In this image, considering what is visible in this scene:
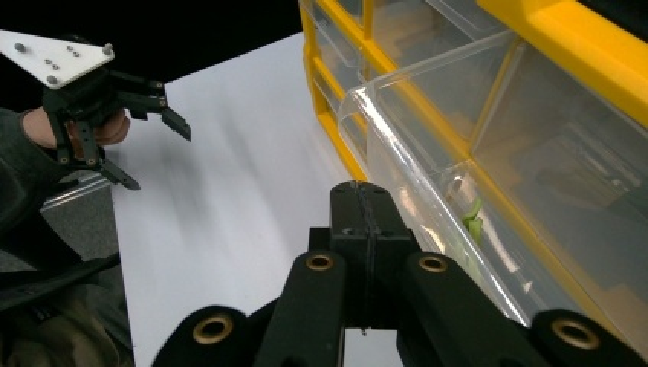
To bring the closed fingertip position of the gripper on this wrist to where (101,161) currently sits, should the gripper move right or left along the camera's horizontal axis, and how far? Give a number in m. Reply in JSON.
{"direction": "left", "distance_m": 0.234}

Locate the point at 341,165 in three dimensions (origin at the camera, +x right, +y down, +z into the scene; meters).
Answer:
(0.026, -0.026, 0.455)

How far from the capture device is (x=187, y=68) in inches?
36.57

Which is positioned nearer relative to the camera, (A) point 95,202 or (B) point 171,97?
(B) point 171,97

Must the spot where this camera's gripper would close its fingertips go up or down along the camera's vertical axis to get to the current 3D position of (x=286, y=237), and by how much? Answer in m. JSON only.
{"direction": "down", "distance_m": 0.057}

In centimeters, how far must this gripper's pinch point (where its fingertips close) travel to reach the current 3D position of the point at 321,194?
32.3

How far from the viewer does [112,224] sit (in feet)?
4.007

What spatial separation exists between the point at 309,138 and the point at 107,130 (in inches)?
9.85

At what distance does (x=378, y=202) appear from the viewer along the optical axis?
10.4cm

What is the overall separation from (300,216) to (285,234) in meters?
0.030

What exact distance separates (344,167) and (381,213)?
361 mm

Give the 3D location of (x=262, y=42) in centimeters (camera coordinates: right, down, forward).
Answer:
(-17.9, -42.2, 97.8)

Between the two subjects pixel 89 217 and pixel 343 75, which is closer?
pixel 343 75

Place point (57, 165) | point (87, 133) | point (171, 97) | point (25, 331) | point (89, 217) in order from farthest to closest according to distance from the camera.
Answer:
1. point (89, 217)
2. point (171, 97)
3. point (25, 331)
4. point (57, 165)
5. point (87, 133)

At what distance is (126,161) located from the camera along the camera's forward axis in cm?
50.0

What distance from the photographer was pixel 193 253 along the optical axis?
412 millimetres

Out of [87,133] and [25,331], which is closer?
[87,133]

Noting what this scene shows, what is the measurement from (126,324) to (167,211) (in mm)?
179

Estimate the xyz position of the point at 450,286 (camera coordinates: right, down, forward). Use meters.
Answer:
(0.025, 0.020, 0.064)

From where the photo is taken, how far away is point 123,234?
0.435 meters

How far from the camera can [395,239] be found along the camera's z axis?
0.080 metres

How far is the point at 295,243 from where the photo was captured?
0.403 meters

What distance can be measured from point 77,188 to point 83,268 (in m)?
0.919

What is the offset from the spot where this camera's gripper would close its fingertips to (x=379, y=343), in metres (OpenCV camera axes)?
(0.049, 0.154, 0.226)

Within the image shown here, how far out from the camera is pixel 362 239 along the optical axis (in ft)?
0.263

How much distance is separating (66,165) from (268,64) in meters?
0.356

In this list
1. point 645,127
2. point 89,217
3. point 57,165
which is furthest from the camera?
point 89,217
